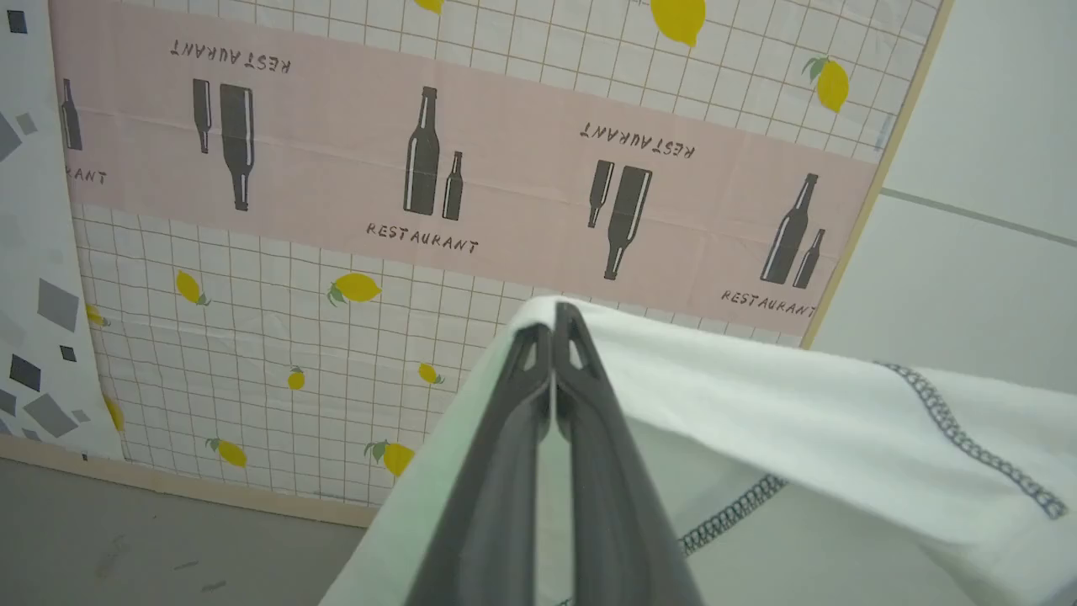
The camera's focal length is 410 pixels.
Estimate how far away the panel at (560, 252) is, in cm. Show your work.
Physical size ≈ 128.1 cm
Endpoints: (79, 252), (839, 252)
Size in the image = 839 - 79 = 760 px
Distance from the camera = focal length · physical size / size in the image = 410 · 128.1 / 760 = 69.1 cm
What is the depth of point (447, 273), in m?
0.685
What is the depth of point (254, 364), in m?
0.738
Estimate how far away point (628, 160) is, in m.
0.631
